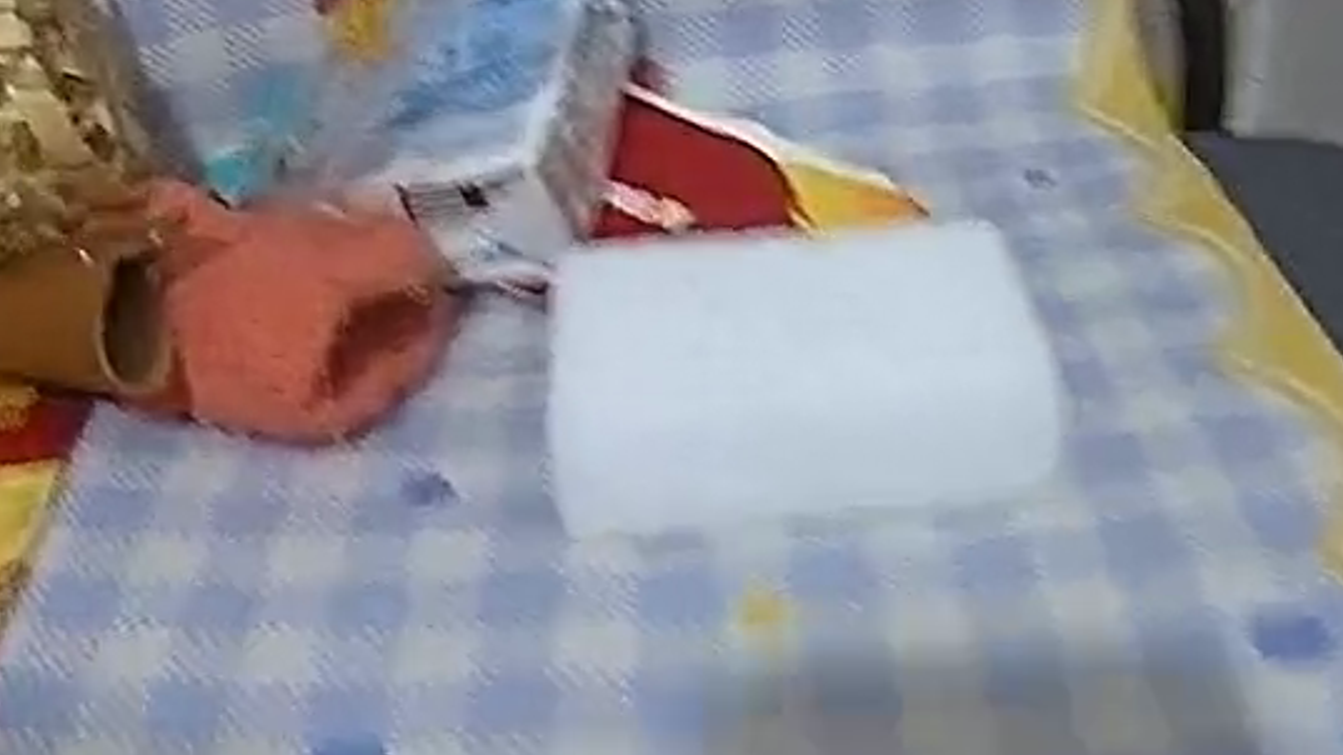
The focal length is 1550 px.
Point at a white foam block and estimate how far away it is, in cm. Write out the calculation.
Location: (861, 368)
Opposite edges: (548, 394), (1052, 361)
Size in pixels = sqrt((1052 - 548)^2 + (394 - 361)^2) = 505 px
Actual size ≈ 10.0 cm
Depth = focal length * actual size / size in pixels = 1550 * 10.0 / 505 = 30.7 cm
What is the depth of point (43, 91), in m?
0.35
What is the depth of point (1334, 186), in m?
0.40
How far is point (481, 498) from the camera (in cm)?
32.5
